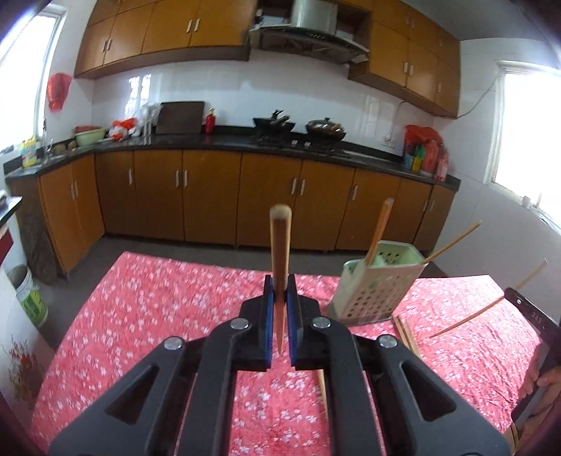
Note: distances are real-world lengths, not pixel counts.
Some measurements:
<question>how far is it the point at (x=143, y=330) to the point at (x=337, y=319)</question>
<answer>31.8 centimeters</answer>
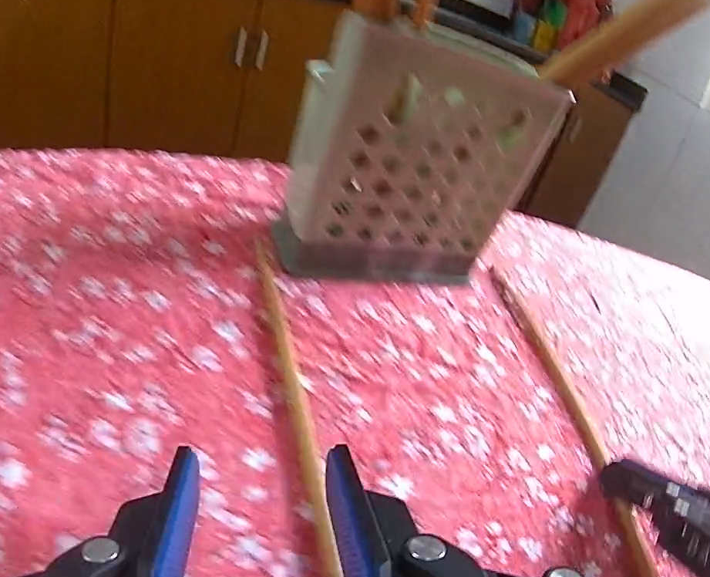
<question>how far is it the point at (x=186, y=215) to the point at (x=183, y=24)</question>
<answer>106.0 centimeters</answer>
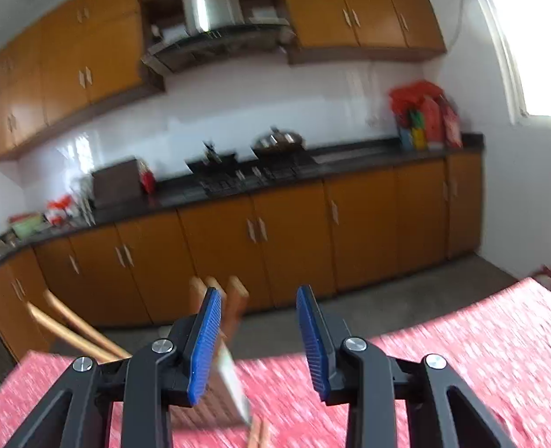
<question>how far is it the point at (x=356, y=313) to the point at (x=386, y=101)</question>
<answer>151.1 centimeters</answer>
